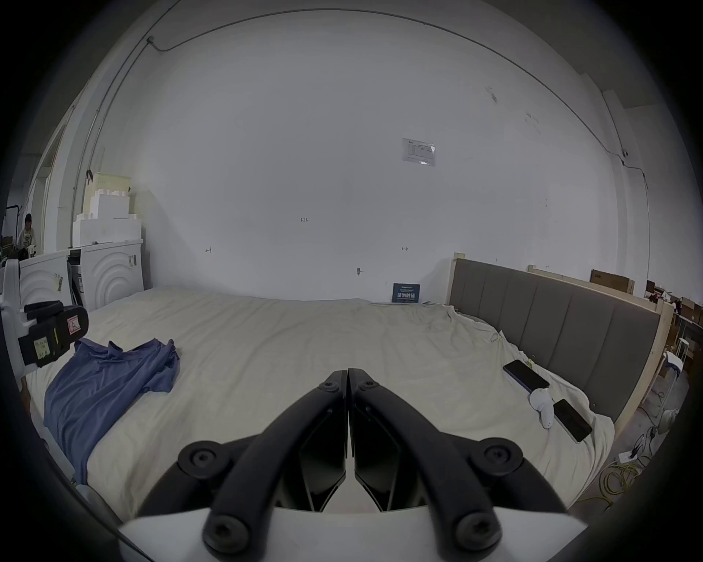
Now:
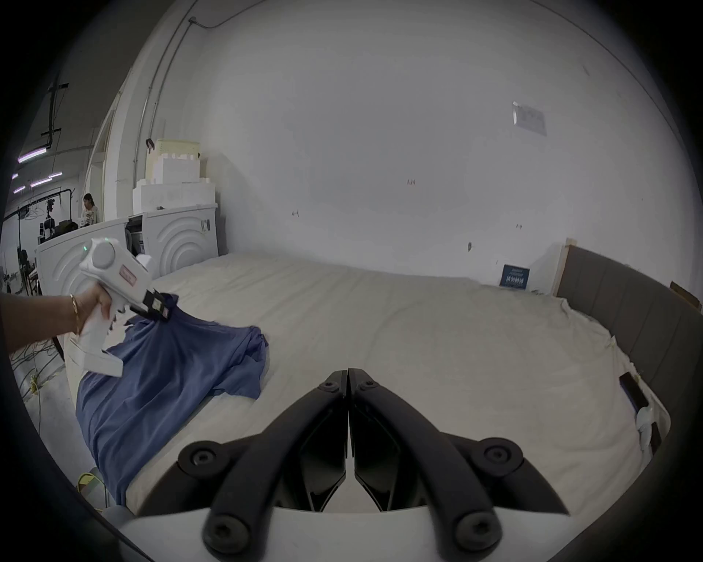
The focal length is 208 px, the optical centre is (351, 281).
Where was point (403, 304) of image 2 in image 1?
[289, 324]
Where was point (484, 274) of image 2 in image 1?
[374, 294]
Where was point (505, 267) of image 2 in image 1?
[395, 285]
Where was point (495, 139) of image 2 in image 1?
[382, 174]
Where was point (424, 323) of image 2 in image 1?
[300, 338]
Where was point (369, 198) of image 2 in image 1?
[269, 235]
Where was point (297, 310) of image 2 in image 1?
[203, 333]
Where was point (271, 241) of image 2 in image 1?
[189, 276]
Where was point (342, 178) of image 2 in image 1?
[247, 217]
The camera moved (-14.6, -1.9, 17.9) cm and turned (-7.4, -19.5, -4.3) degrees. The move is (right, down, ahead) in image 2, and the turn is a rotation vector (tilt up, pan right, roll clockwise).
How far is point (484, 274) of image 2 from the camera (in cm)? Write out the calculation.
In image 1: (374, 294)
Lens distortion: too large to triangulate
Estimated depth ≈ 96.0 cm
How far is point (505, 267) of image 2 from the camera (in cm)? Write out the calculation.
In image 1: (395, 285)
Lens distortion: too large to triangulate
Estimated depth ≈ 91.0 cm
